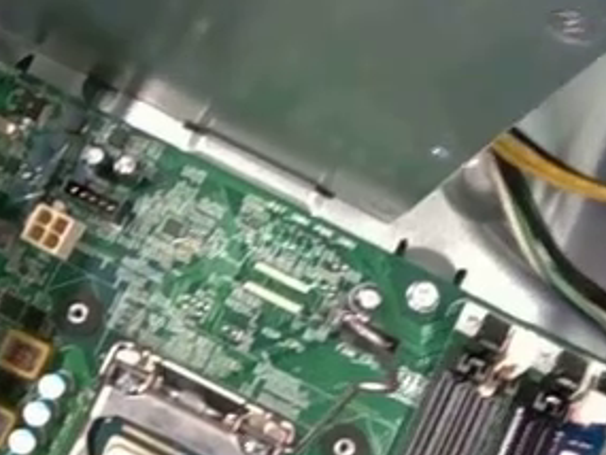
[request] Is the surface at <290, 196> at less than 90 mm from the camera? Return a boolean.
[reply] false
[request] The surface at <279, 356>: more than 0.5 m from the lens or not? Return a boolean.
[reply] false
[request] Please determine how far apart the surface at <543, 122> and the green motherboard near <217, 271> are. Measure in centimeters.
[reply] 10
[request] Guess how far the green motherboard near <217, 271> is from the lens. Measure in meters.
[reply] 0.22
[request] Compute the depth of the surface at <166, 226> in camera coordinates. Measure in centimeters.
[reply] 22
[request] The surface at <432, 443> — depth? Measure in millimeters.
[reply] 208
